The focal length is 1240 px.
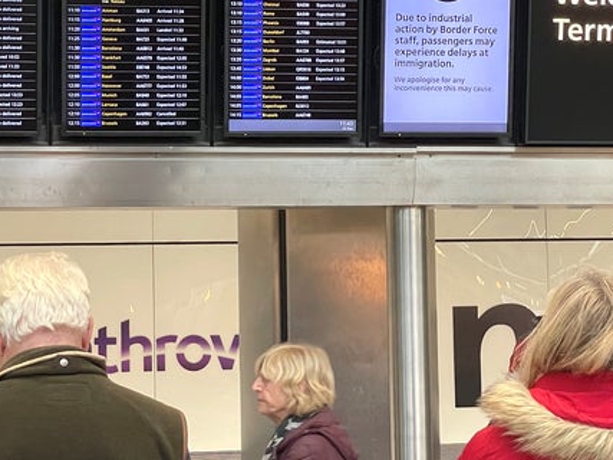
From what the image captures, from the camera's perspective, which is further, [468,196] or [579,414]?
[468,196]

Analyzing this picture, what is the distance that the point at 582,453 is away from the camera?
2.24 metres

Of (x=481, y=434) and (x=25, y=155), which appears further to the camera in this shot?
(x=25, y=155)

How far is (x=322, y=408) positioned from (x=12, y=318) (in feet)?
5.96

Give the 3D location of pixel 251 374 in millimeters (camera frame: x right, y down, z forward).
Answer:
(-238, 629, 5413)

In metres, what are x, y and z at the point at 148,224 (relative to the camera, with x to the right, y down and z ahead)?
(-0.92, -0.03, 7.23)

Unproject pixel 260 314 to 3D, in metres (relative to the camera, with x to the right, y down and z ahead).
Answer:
(-0.19, 0.36, 5.26)

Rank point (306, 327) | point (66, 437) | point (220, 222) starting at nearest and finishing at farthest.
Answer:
point (66, 437), point (306, 327), point (220, 222)

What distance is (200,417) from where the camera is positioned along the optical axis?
283 inches

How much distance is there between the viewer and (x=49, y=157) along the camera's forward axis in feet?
13.1

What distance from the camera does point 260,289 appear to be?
526cm

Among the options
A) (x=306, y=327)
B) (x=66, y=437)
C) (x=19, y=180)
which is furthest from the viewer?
(x=306, y=327)

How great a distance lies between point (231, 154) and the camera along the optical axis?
4.10 m

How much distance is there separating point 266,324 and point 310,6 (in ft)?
5.18

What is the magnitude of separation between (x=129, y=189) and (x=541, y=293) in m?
4.14

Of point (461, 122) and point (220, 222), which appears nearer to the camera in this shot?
point (461, 122)

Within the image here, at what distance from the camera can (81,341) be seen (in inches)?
92.1

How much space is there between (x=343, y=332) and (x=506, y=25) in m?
1.34

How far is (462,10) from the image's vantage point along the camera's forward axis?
167 inches

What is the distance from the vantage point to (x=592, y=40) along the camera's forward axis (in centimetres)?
432

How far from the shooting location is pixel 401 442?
13.8 feet

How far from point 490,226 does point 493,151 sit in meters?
3.35

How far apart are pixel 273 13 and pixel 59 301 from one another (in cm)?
205
